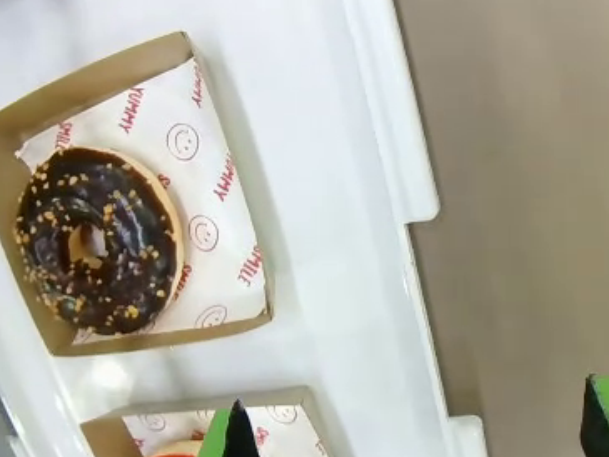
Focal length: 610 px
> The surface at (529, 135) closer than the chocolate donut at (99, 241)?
Yep
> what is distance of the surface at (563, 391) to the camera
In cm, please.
Roughly 27.6 cm
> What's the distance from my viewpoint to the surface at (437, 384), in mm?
Roughly 271 mm
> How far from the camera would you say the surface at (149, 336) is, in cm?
Roughly 30.7 cm
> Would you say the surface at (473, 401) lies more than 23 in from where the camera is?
Nope
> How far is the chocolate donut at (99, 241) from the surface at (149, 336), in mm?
Roughly 55 mm
